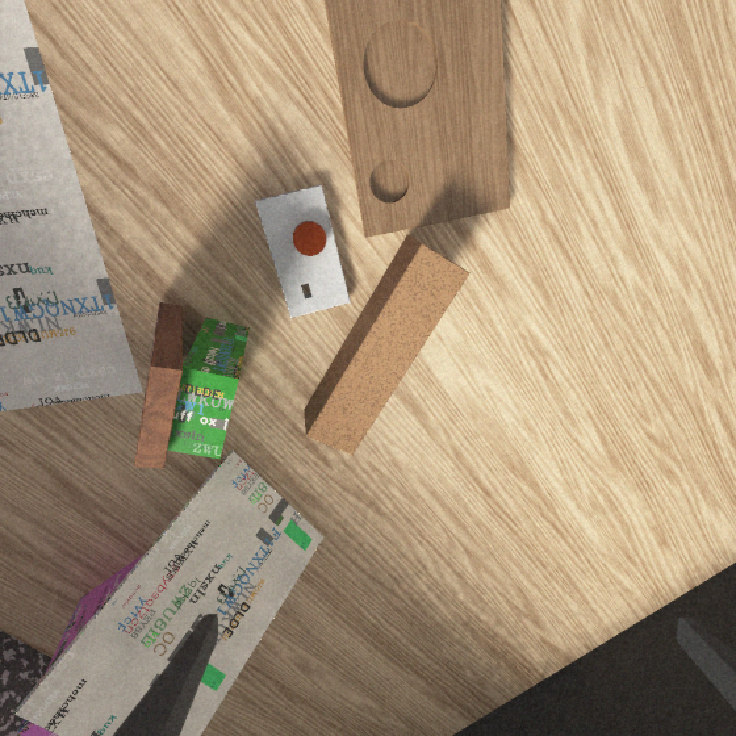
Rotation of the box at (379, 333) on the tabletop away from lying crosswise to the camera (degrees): 59
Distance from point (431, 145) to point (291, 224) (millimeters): 123
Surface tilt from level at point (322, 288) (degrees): 0
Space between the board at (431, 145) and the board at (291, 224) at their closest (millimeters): 25
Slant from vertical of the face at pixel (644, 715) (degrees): 0
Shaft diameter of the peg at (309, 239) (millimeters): 26
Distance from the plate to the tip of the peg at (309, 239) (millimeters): 9
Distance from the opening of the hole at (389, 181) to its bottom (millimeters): 7
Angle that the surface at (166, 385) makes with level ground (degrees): 10
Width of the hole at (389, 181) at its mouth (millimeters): 32
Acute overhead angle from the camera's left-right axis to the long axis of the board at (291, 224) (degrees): 77
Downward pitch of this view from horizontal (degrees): 65
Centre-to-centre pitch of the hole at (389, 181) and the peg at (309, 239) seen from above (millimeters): 76
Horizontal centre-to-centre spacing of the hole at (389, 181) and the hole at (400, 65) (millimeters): 78
